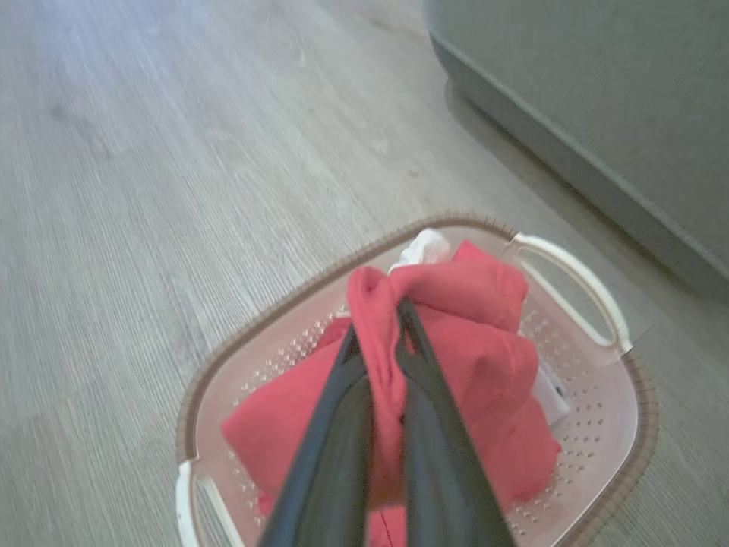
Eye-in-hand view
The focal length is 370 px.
<question>Give the depth of the point at column 206, row 314 relative to the camera. Measure in cm. Roughly is fine.</question>
<answer>Around 46cm.</answer>
<question>Give the depth of the point at column 561, row 229 relative to the camera. Measure in cm. Roughly is fine.</question>
<answer>Around 47cm.</answer>
<question>Give the depth of the point at column 654, row 250 relative to the camera. Measure in cm. Roughly is fine.</question>
<answer>Around 37cm.</answer>
<question>Give the depth of the point at column 99, row 481 relative to the camera. Measure in cm. Roughly is fine.</question>
<answer>Around 39cm.</answer>
<question>Give the depth of the point at column 620, row 211 relative to the camera. Measure in cm. Roughly is fine.</question>
<answer>Around 37cm.</answer>
<question>Give the depth of the point at column 102, row 128 relative to the camera. Measure in cm. Roughly is fine.</question>
<answer>Around 60cm.</answer>
